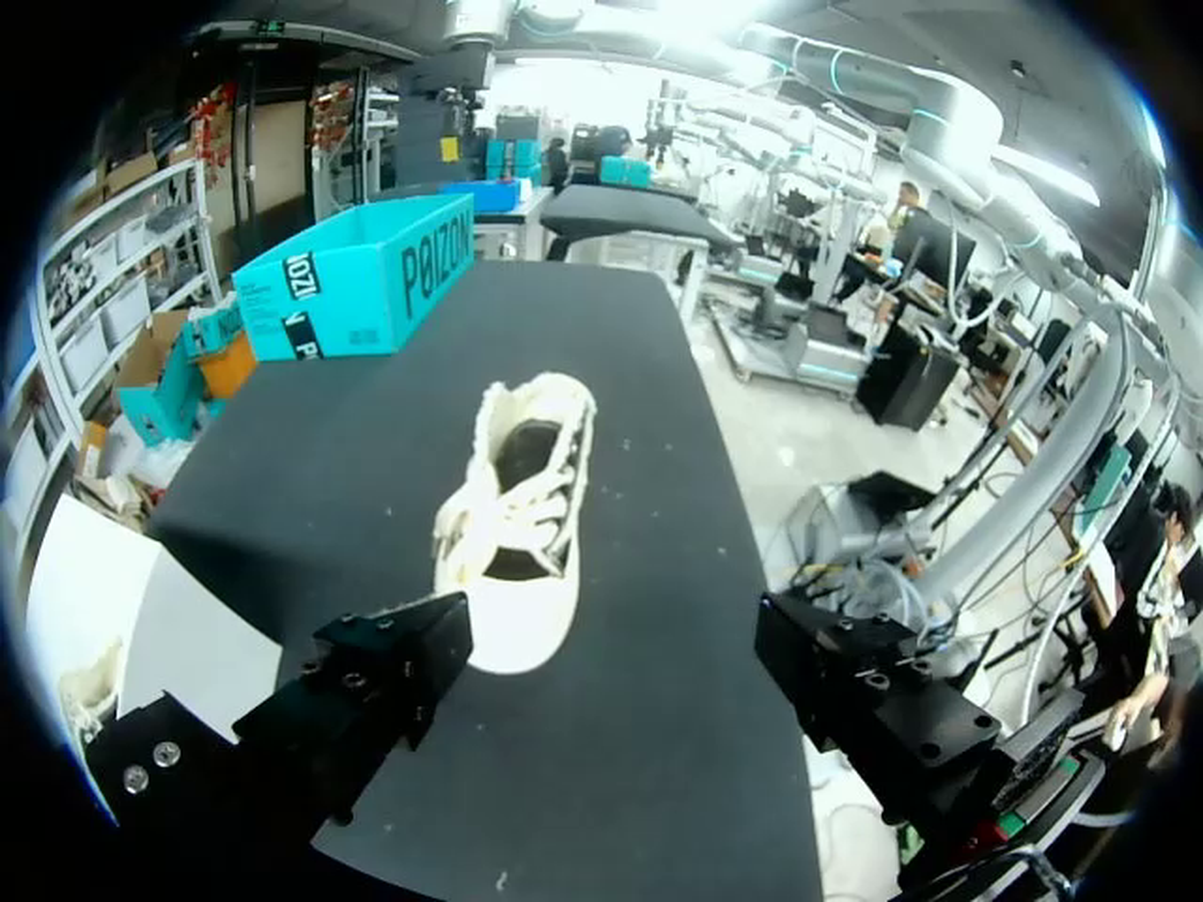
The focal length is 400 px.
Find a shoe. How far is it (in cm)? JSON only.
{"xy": [508, 549], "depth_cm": 22.8}
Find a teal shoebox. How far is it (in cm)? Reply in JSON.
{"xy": [344, 290], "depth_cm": 37.5}
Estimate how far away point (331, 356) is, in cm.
43.3
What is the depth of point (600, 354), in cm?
52.0
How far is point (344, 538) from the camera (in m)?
0.269
